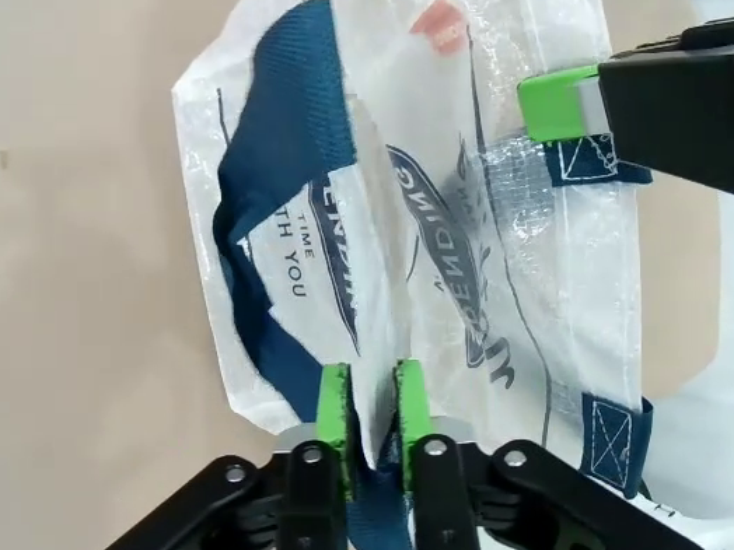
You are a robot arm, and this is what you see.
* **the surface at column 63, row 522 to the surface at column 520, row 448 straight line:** 382 mm.
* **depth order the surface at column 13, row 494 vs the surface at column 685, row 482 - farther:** The surface at column 685, row 482.
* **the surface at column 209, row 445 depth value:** 361 mm.
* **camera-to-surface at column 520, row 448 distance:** 102 mm.
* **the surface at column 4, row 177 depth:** 281 mm.
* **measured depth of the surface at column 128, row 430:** 335 mm.
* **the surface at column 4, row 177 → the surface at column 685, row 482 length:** 1363 mm.
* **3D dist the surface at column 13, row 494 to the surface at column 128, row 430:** 119 mm.
